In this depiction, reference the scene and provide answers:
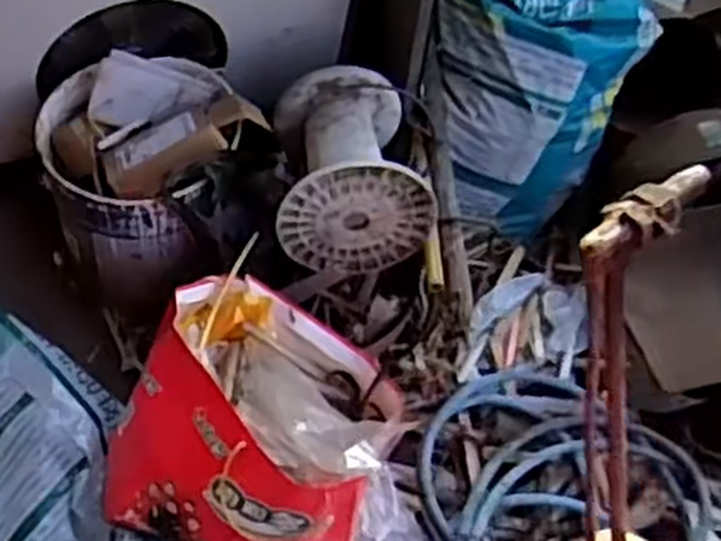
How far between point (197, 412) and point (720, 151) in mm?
892

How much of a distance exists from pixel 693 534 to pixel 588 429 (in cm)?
19.0

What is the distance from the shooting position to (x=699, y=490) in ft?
4.930

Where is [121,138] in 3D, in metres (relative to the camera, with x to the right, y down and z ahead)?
(-0.366, -0.202, 1.435)

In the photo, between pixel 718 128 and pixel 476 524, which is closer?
pixel 476 524

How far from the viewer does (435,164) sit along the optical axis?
1.561m

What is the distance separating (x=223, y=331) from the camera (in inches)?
51.82

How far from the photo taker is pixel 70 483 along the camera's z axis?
1341 millimetres

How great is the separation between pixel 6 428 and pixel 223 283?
1.283 ft

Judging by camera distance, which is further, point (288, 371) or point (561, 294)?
point (561, 294)

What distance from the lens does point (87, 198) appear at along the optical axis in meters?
1.336

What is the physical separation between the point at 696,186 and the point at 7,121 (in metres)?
1.272

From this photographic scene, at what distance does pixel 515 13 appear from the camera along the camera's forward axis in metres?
1.562

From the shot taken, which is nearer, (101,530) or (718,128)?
(101,530)

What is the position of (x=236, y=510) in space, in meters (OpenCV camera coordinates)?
(-0.155, 0.291, 1.177)

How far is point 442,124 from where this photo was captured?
5.416 feet

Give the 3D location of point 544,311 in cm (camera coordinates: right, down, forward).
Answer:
(27.6, 6.5, 165.5)

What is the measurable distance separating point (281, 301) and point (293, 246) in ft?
0.359

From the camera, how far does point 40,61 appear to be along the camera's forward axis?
1.417 metres

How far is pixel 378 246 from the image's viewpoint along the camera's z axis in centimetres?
144.1

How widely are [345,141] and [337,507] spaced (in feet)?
1.740
